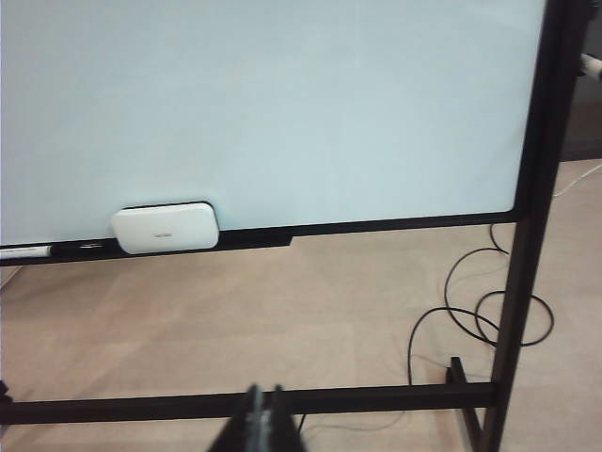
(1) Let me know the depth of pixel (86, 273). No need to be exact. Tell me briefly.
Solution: About 1.8 m.
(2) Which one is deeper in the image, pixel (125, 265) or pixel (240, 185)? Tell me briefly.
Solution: Looks like pixel (125, 265).
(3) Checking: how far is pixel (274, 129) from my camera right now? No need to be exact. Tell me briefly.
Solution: Close to 0.5 m.
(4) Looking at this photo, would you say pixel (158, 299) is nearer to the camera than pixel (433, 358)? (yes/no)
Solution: no
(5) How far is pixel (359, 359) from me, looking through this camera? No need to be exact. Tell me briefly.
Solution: 1.2 m.
